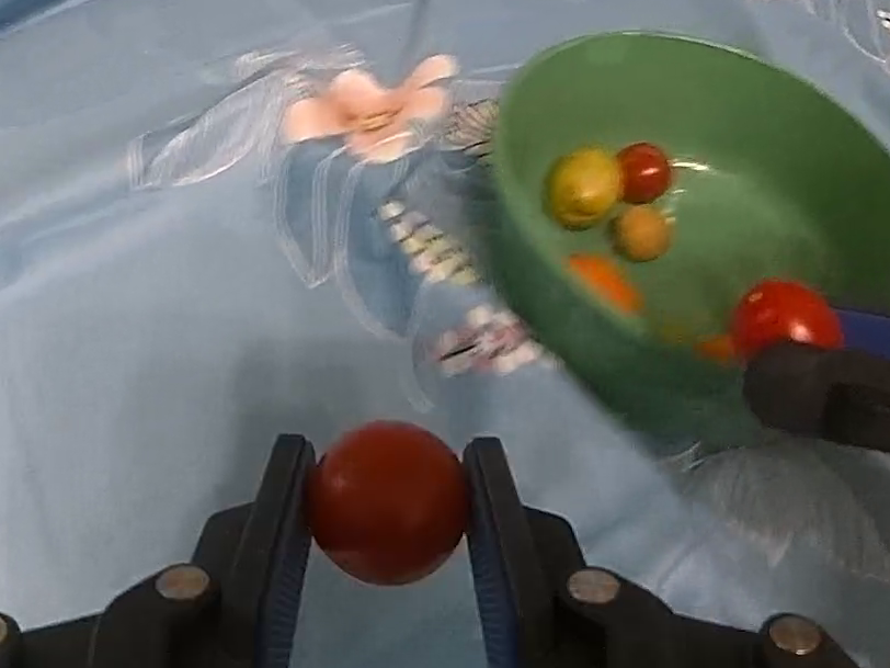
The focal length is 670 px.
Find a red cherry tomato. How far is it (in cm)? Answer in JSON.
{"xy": [385, 499], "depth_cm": 10.2}
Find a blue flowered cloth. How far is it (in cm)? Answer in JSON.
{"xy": [44, 222], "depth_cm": 28.3}
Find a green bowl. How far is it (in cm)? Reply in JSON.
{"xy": [780, 187], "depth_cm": 31.5}
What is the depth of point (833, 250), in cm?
29.0
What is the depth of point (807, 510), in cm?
22.6
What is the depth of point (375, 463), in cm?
10.5
